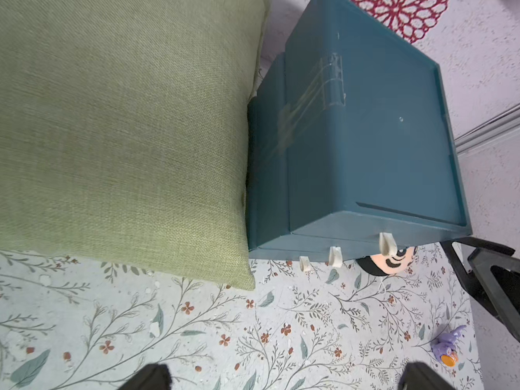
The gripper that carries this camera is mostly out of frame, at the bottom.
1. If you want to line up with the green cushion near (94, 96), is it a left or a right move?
Left
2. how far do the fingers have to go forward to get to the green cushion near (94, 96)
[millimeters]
~150 millimeters
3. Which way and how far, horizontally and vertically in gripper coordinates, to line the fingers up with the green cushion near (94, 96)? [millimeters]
145 millimeters left and 83 millimeters up
